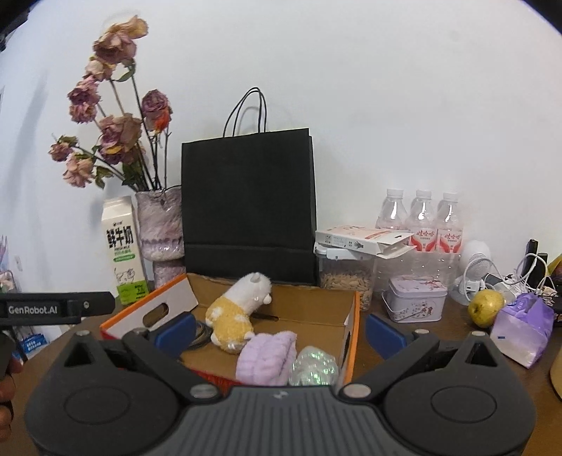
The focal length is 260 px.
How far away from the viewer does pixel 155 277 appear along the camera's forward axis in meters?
0.538

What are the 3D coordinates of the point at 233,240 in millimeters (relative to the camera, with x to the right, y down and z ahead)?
(-87, -24, 468)

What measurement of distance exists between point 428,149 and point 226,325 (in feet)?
1.640

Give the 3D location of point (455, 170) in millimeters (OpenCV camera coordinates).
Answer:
(367, -176, 441)

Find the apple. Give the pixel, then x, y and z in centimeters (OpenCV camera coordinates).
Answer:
[487, 307], at (34.7, 9.2, 33.4)

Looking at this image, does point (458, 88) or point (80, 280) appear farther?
point (80, 280)

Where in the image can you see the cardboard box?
[274, 317]

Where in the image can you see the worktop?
(453, 337)

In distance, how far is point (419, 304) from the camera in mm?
403

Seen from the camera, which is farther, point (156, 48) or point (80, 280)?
point (80, 280)

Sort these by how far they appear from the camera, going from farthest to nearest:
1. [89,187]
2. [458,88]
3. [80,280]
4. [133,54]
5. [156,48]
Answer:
[80,280] > [89,187] > [156,48] > [458,88] > [133,54]

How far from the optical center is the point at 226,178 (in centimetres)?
44.2

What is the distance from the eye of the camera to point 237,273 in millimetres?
481

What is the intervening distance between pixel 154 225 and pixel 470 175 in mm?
669

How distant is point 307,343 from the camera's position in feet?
1.272

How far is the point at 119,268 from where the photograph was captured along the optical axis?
485 millimetres

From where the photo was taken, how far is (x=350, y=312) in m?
0.412

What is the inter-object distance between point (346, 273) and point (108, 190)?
0.683 m

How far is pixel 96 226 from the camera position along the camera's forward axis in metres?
0.677

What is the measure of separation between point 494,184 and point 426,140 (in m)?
0.194
